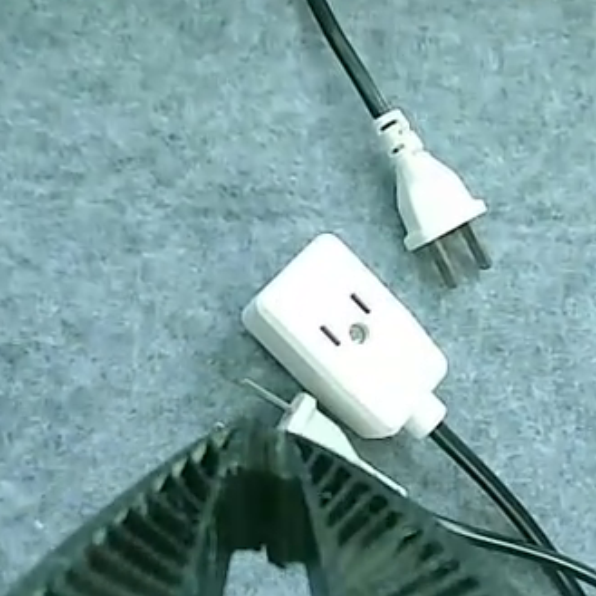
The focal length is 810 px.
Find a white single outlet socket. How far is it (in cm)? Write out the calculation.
Position in the image: (345, 332)
Edges: (280, 272), (434, 426)
Apparent size = √((434 − 280)² + (426 − 272)²) = 218 px
Real size ≈ 5.6 cm
Depth = focal length × real size ÷ apparent size = 810 × 5.6 ÷ 218 = 20.8 cm
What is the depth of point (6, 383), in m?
0.198
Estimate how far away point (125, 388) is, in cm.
20.5
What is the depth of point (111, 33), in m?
0.232
